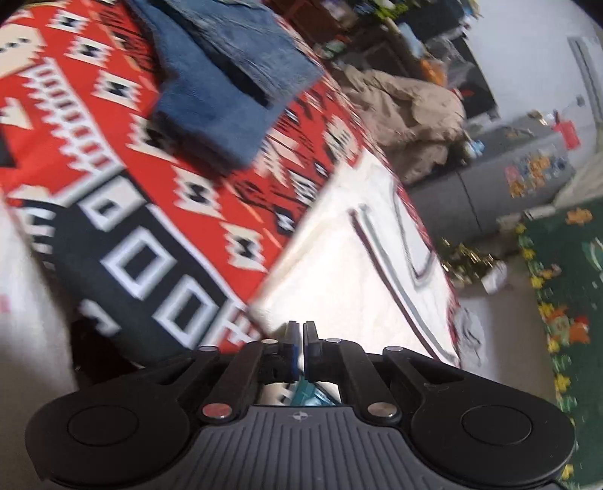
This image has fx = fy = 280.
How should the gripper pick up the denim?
Pinch a thick folded edge firmly and lift slowly, so the soft fabric doesn't slip or unfold.

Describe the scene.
The tilted view shows a cluttered room with clothes laid on a boldly patterned red, black and white cover. Blue denim and a pale striped garment lie on it, with a crumpled beige garment further back. A grey cabinet or fridge with colourful decorations and a green cloth with cartoon figures are in the background.

Camera distance of the red patterned blanket @ 113,124 (cm)? Return JSON.
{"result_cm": 11.1}

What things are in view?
There is blue denim, a whitish garment with dark stripes, a red patterned cover, a crumpled beige garment, a grey cabinet or fridge, a green decorated cloth and a black gripper.

how far the surface at 440,378 from the red patterned blanket @ 113,124
(Unit: cm) Return JSON.
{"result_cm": 18.4}

